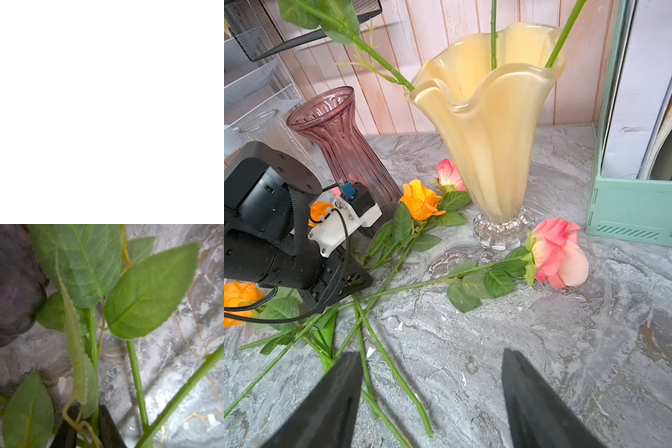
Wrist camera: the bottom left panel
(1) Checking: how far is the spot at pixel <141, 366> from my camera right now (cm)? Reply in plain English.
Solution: The camera sees the spot at pixel <141, 366> at a depth of 10.1 centimetres.
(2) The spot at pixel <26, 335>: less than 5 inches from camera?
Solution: Yes
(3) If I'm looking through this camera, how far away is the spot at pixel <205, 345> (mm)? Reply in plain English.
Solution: The spot at pixel <205, 345> lies at roughly 109 millimetres from the camera.
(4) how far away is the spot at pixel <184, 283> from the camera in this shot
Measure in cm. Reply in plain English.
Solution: The estimated depth of the spot at pixel <184, 283> from the camera is 6.0 centimetres.
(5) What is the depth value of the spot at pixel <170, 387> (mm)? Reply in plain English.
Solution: The spot at pixel <170, 387> lies at roughly 105 millimetres from the camera.
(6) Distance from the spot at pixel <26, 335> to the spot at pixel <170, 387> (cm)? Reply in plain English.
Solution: The spot at pixel <170, 387> and the spot at pixel <26, 335> sit about 11.6 centimetres from each other.
